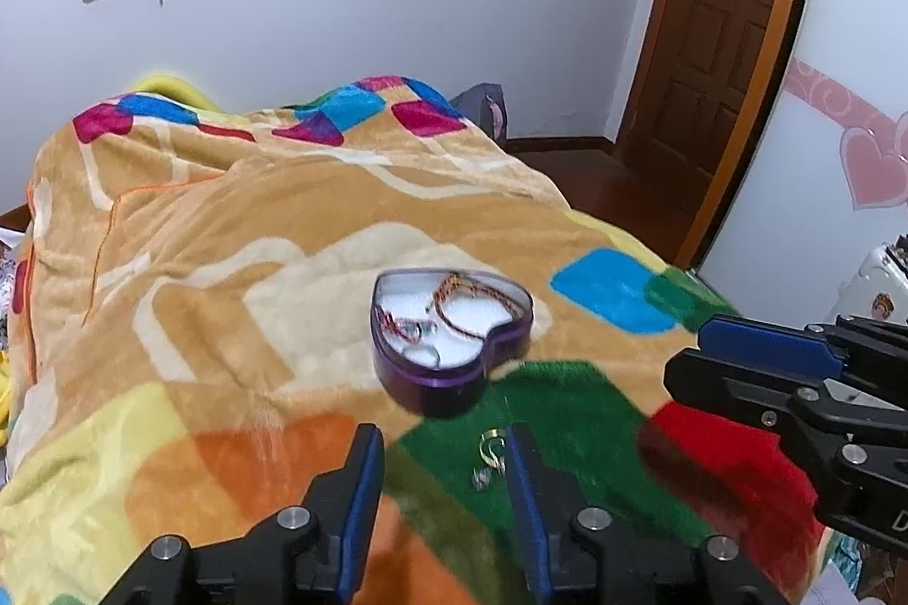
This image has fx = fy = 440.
To grasp the purple heart-shaped tin at (x=450, y=337), what opening width is needed?
(A) 92 millimeters
(B) 52 millimeters
A

Report the depth value at the blanket at (x=177, y=267).
(A) 146 millimeters
(B) 75 millimeters
(C) 287 millimeters
(D) 562 millimeters
C

